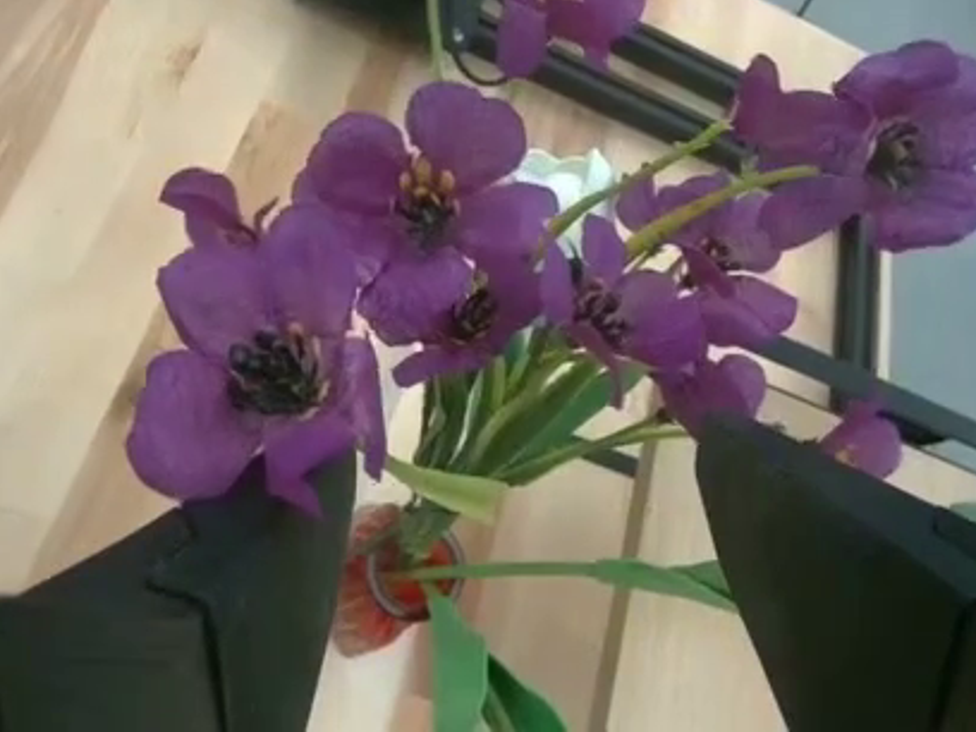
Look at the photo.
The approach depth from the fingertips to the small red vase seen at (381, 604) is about 15 cm.
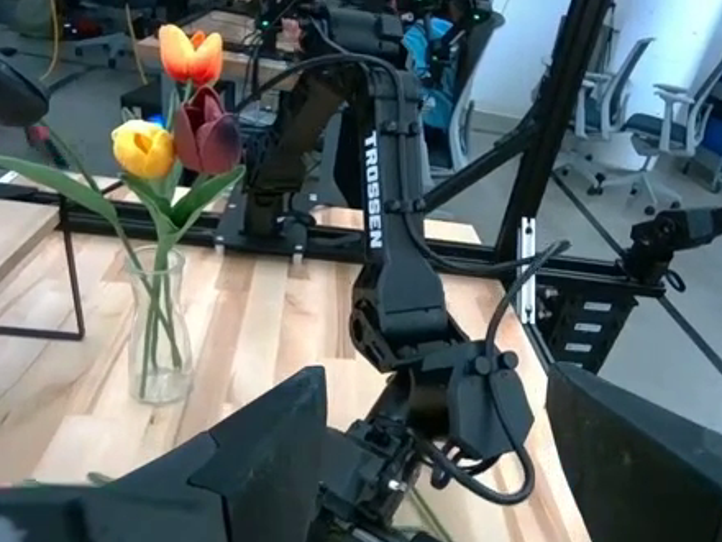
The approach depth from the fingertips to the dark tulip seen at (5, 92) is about 20 cm.
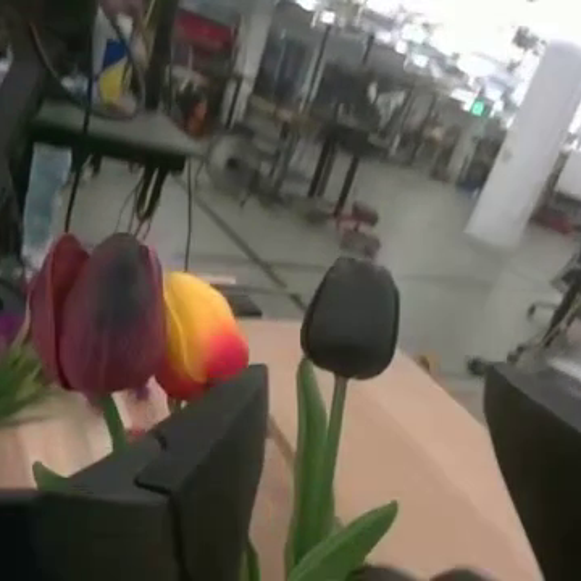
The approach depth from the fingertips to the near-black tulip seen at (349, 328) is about 8 cm.
